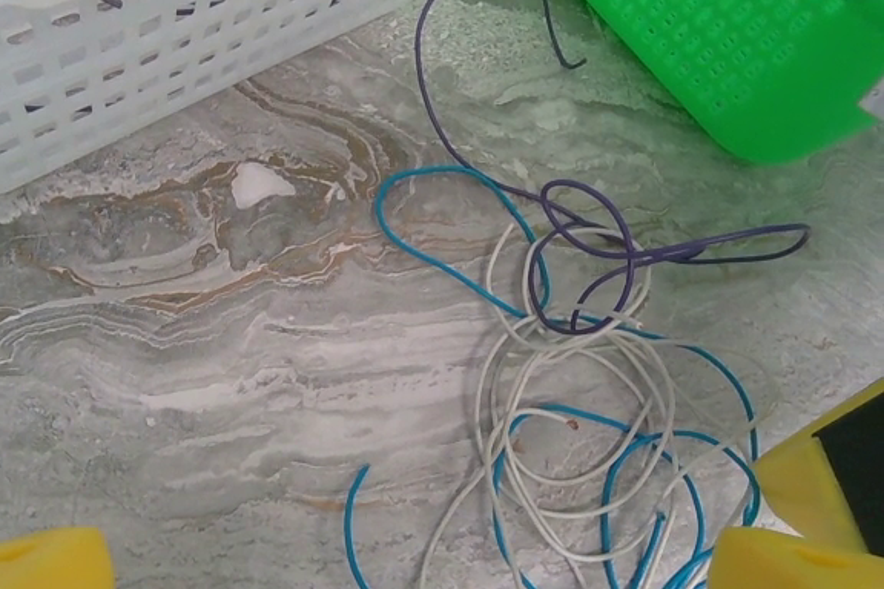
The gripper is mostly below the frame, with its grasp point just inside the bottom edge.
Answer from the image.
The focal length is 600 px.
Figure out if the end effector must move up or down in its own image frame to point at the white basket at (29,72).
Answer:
up
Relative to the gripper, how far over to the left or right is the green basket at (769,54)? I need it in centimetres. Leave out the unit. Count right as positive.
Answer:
13.5
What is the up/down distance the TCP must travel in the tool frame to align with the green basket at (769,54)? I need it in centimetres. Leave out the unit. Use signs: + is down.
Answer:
-7.1
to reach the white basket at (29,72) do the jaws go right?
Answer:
no
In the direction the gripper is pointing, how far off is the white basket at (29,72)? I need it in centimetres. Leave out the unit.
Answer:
7.8
